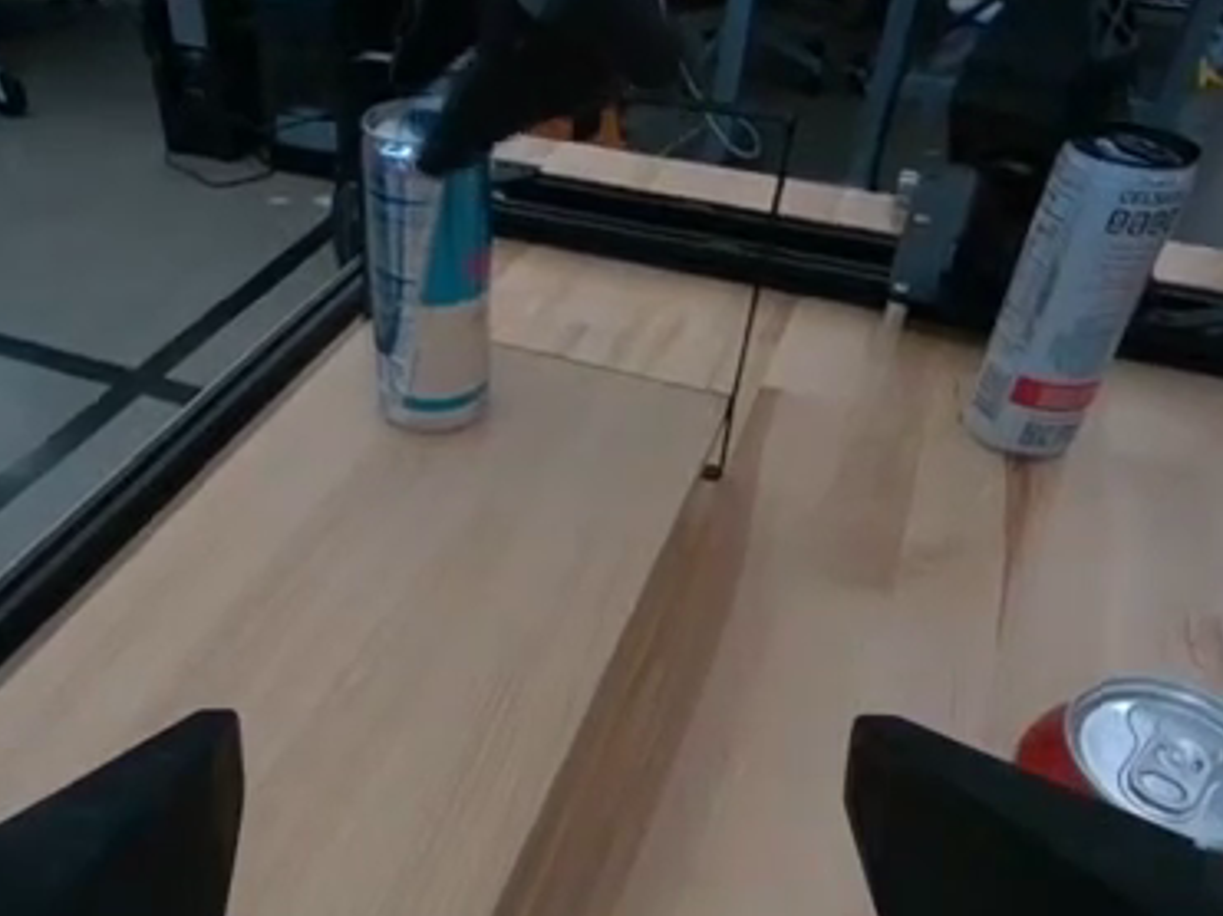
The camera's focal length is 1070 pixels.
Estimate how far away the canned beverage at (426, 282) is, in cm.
45.4
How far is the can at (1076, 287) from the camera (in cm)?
48.2
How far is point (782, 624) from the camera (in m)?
0.47
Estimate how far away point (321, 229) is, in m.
2.90
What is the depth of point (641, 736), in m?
0.43
